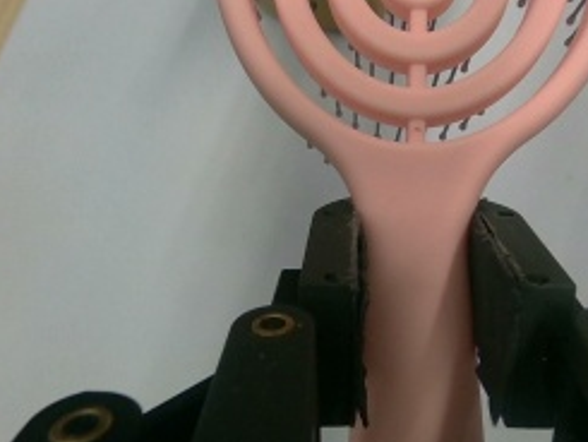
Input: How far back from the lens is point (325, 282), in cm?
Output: The estimated depth of point (325, 282) from the camera is 7.4 centimetres.
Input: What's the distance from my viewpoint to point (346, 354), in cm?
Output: In this image, the depth of point (346, 354) is roughly 7.4 centimetres.
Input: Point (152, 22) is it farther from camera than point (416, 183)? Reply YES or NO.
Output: YES
